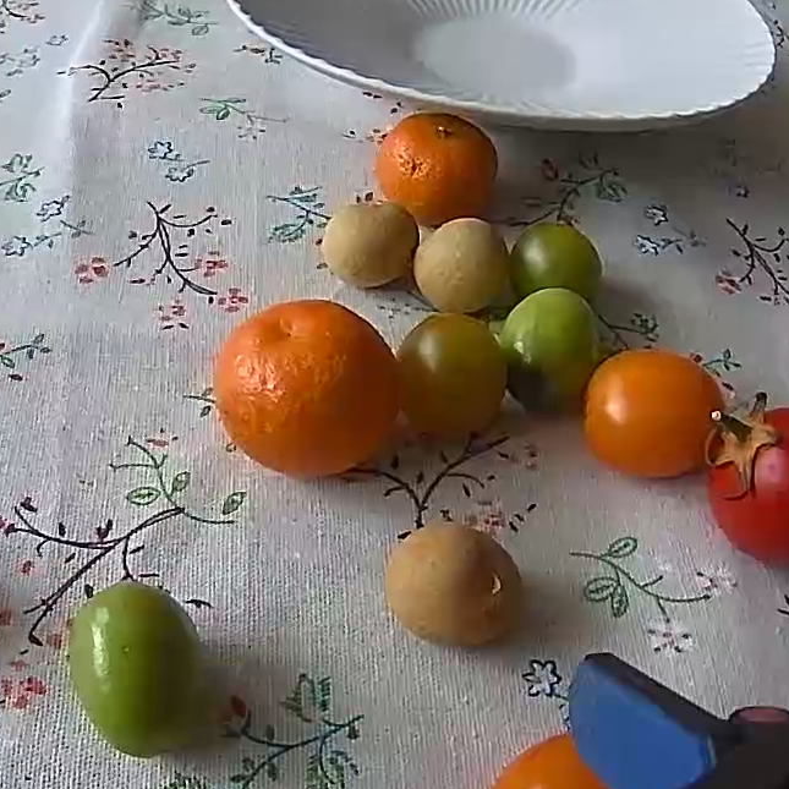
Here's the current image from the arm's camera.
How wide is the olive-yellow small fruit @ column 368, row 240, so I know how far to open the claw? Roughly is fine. around 27mm
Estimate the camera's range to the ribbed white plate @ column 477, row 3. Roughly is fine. around 353mm
